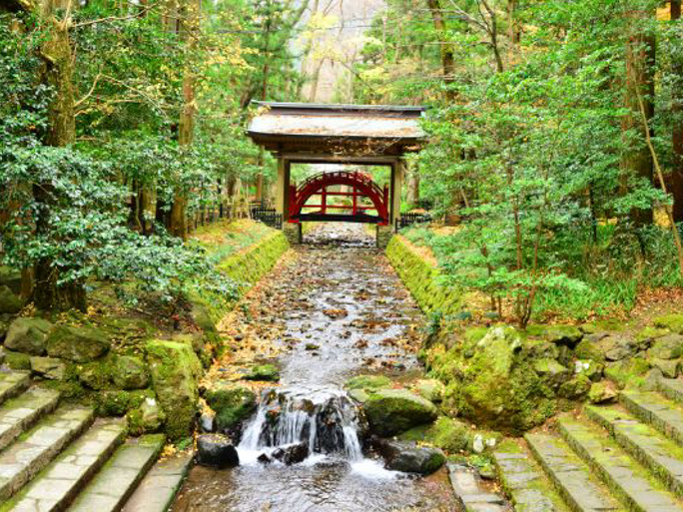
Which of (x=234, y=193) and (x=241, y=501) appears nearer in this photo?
(x=241, y=501)

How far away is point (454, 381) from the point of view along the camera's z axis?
22.8ft

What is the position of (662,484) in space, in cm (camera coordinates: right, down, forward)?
(265, 189, 447)

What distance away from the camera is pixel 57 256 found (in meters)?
5.60

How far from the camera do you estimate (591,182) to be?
8.70m

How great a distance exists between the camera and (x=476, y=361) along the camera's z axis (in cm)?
673

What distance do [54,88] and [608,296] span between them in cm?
756

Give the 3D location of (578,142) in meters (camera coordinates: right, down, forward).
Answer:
(3.44, -1.65, 7.85)

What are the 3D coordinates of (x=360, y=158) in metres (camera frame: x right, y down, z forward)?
(0.76, -3.83, 21.08)

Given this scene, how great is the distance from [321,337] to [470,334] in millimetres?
3315

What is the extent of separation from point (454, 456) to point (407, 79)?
32.8ft

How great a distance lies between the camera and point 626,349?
21.4 ft

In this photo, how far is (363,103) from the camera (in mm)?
31073

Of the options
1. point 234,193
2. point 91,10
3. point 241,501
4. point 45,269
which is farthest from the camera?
point 234,193

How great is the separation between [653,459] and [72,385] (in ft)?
18.9

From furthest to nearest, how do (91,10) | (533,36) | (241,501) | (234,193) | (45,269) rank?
(234,193) > (533,36) > (91,10) > (45,269) > (241,501)

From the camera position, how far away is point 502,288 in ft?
24.3

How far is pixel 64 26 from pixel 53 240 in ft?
8.42

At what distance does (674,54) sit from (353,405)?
6949mm

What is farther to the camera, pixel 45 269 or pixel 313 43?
pixel 313 43

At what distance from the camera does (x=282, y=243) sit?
67.7 feet

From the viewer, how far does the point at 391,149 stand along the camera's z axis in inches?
823
